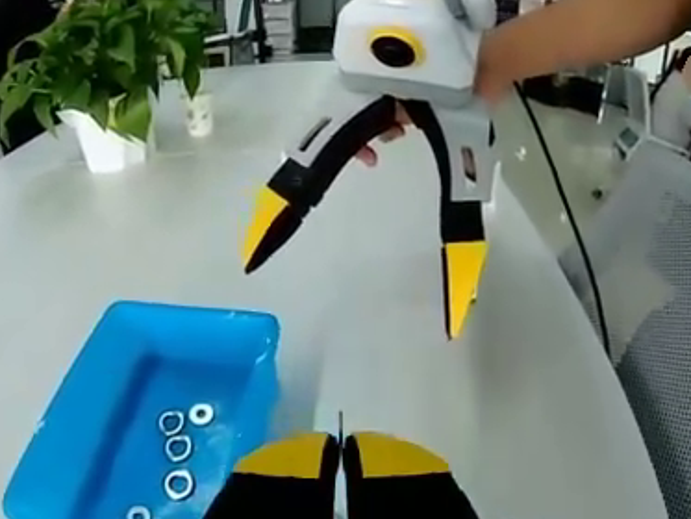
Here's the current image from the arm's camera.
Seen from the camera, of the spot at pixel (256, 82) and the spot at pixel (213, 469) the further one is the spot at pixel (256, 82).
From the lens, the spot at pixel (593, 21) is about 21 centimeters away.
Relative to the camera, the spot at pixel (310, 310) sits at a depth of 31 centimeters.
Of the spot at pixel (160, 430) and the spot at pixel (608, 364), the one in front from the camera's view is the spot at pixel (160, 430).
The estimated depth of the spot at pixel (110, 442) from the camera is 20 centimeters.
distance from the spot at pixel (160, 430) to the spot at pixel (256, 82) is roughly 119 centimeters
